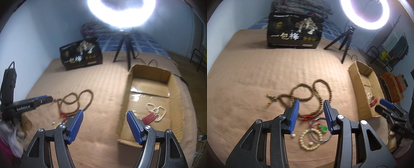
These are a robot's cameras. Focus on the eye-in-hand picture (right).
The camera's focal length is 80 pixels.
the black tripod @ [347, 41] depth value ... 331 mm
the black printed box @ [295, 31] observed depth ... 272 mm
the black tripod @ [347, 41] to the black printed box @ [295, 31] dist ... 256 mm
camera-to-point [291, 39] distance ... 289 mm
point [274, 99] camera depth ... 192 mm
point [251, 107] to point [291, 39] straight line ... 284 mm
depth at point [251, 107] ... 158 mm
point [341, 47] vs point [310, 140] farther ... Point [341, 47]
